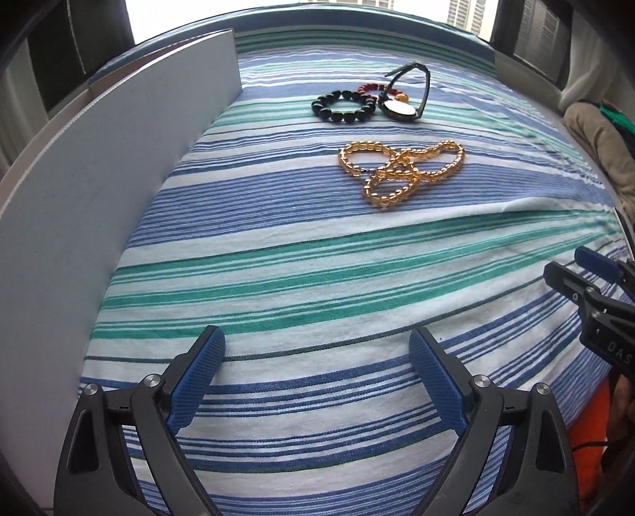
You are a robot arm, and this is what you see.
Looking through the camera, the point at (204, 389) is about 84 millimetres away.
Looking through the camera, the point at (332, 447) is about 87 millimetres away.
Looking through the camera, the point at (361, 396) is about 99 millimetres away.
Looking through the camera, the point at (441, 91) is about 284 millimetres away.
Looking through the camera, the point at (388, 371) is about 105 millimetres away.
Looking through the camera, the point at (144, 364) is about 102 millimetres away.
